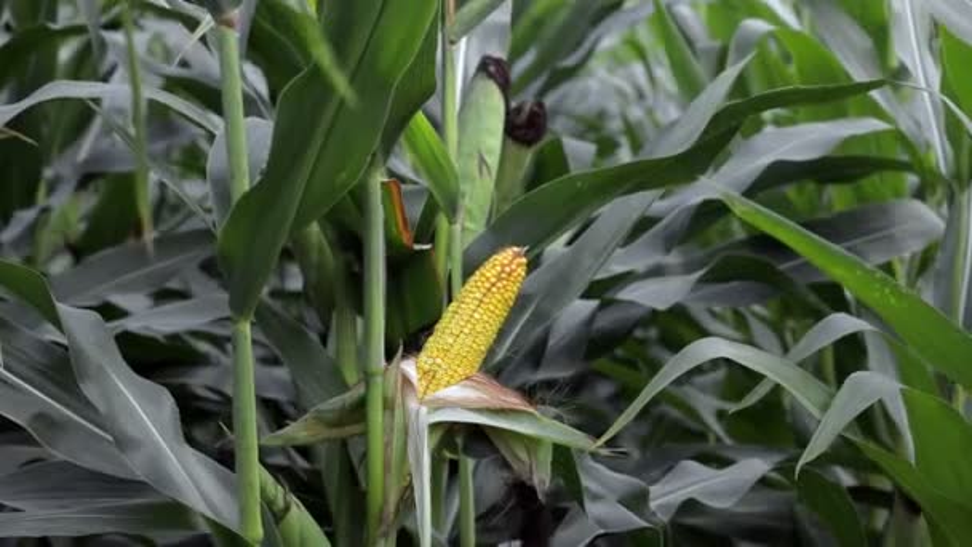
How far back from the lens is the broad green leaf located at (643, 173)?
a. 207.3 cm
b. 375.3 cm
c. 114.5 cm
a.

